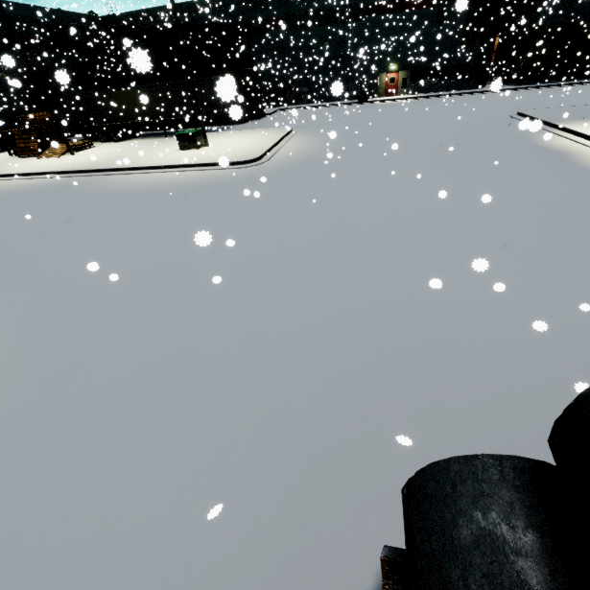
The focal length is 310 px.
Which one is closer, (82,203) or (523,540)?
(523,540)

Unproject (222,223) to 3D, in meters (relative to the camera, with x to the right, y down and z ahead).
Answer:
(-2.37, -2.35, 10.03)

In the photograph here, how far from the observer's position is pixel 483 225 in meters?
8.08

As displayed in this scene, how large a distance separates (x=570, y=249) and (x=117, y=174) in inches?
788

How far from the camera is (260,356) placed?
202 inches

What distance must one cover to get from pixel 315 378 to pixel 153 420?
2.37 m

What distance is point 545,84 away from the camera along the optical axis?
1221 inches

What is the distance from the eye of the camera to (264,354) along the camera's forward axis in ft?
16.9

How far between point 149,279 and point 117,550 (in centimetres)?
556

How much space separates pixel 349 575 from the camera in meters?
2.84

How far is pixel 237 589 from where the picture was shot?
9.33 feet

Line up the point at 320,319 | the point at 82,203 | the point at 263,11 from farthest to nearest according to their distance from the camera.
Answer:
the point at 263,11, the point at 82,203, the point at 320,319

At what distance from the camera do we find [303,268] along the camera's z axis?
7278 millimetres

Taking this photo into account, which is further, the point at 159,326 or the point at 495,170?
the point at 495,170

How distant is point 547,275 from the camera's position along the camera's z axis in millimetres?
6096

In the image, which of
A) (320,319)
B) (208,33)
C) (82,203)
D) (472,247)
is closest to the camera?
(320,319)

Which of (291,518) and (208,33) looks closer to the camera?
(291,518)

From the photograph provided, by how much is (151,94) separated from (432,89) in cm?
3015

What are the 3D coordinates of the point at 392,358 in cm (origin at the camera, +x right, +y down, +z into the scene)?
(154, 99, 481)

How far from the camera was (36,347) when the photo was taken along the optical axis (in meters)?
5.90

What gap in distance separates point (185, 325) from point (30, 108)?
38576mm

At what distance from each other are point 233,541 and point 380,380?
2.63 meters

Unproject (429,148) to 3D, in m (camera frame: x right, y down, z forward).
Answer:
(6.84, -7.47, 15.45)
